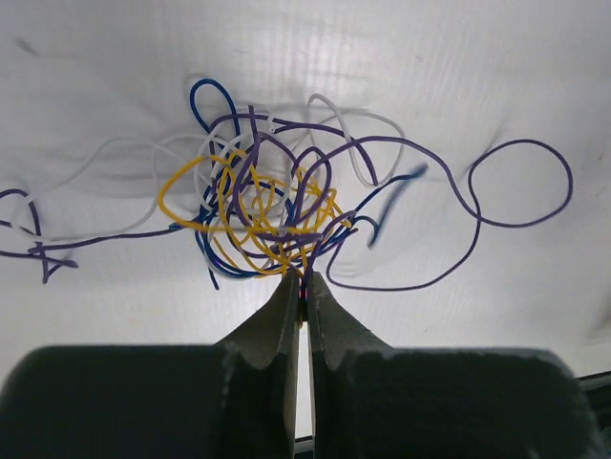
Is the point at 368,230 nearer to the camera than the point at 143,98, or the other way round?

Of the point at 143,98 and the point at 368,230, nearest the camera position is the point at 143,98.

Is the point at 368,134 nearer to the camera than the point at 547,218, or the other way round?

Of the point at 547,218 and the point at 368,134, nearest the camera position is the point at 368,134.

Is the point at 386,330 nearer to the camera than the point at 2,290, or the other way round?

Of the point at 2,290 and the point at 386,330, nearest the camera position is the point at 2,290.

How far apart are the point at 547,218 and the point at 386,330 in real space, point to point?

Measured in 3D, the distance from the point at 547,218 to the point at 386,330 is 13.0cm.

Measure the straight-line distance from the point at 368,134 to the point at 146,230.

distance from the point at 368,134 to the point at 146,230 is roughly 11.4cm

